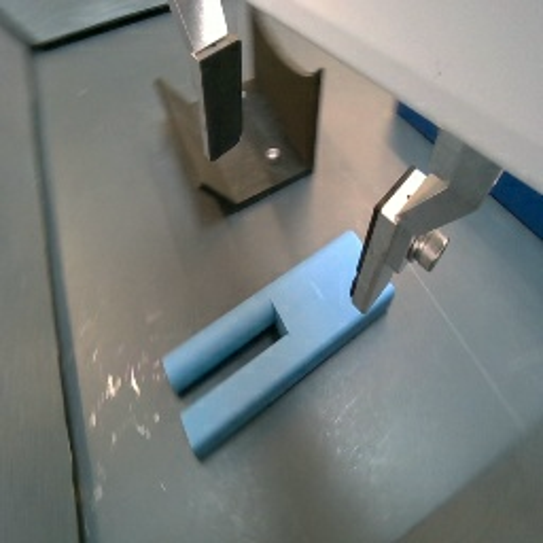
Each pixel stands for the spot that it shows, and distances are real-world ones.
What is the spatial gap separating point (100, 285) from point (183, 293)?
6.6 cm

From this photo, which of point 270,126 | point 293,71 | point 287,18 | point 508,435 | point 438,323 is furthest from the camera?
point 270,126

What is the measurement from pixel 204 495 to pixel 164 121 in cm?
27.1

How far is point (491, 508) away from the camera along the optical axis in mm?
168

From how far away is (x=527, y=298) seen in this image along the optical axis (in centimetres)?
24.2

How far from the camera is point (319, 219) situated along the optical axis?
27.9 centimetres

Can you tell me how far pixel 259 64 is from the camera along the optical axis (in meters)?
0.327

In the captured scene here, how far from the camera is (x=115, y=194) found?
29.9 centimetres

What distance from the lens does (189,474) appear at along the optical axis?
0.196 meters

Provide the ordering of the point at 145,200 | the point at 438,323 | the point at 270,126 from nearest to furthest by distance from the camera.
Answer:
the point at 438,323 < the point at 145,200 < the point at 270,126

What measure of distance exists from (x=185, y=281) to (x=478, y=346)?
0.212 meters

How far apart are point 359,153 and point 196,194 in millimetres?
155

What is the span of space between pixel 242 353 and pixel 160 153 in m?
0.180

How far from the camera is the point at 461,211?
0.094 meters

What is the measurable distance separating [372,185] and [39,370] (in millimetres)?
274

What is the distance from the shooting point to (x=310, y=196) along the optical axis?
0.955 feet

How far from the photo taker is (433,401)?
0.210 metres

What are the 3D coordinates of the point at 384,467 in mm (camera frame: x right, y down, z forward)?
(71, 86, 195)

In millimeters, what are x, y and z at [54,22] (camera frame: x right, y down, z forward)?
(-259, -232, 404)

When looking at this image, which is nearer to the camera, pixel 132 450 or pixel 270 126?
pixel 132 450

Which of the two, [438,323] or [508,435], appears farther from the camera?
[438,323]

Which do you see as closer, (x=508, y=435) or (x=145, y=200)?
(x=508, y=435)

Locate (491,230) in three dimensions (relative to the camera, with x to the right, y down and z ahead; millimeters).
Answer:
(185, -27, 270)
